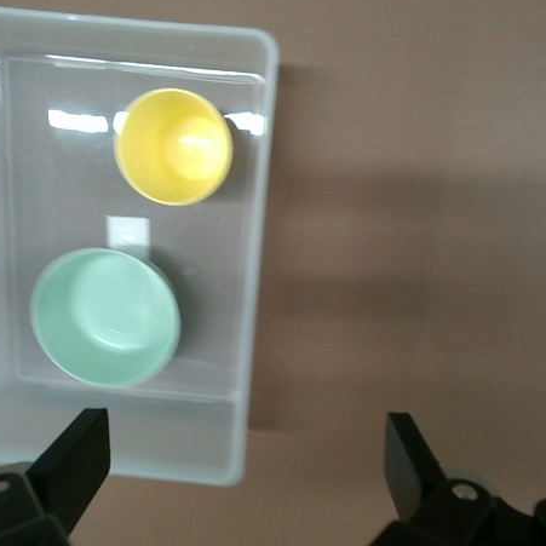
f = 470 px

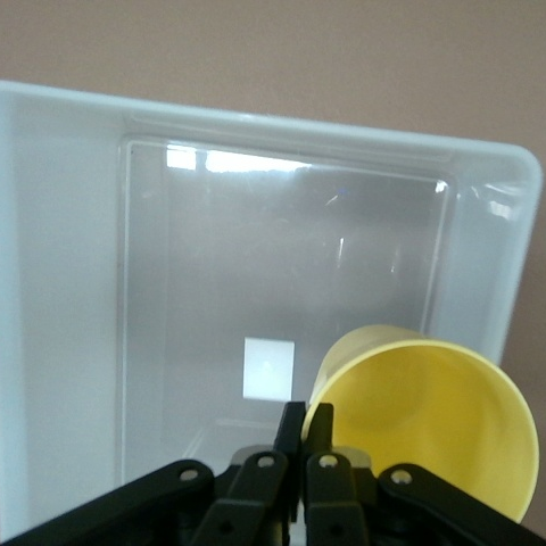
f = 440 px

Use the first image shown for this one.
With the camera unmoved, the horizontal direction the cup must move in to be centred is right.
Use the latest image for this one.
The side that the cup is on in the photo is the right.
